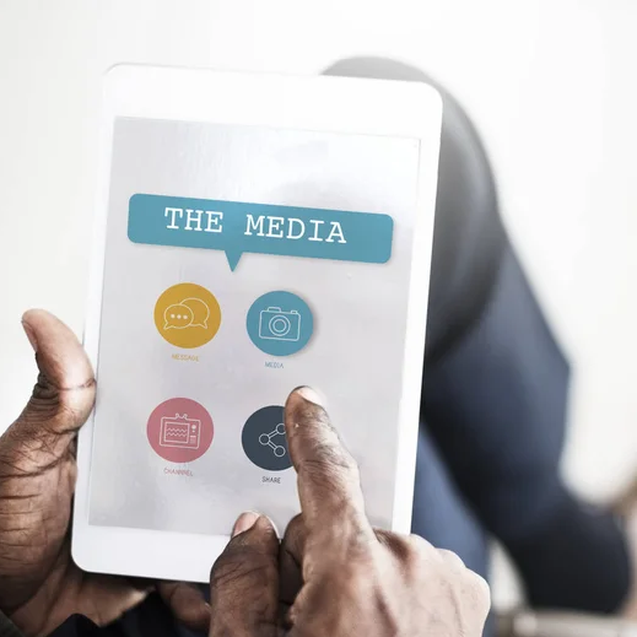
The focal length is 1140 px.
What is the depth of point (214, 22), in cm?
46.6
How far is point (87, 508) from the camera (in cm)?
45.9
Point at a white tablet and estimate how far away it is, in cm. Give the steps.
Pixel: (249, 301)
Edges: (168, 577), (319, 76)
Size in pixels = sqrt((319 - 168)^2 + (577 - 76)^2) = 523 px
Physical size ≈ 20.6 cm
Distance = focal length * physical size / size in pixels = 1140 * 20.6 / 523 = 44.9 cm
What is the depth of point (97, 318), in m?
0.46
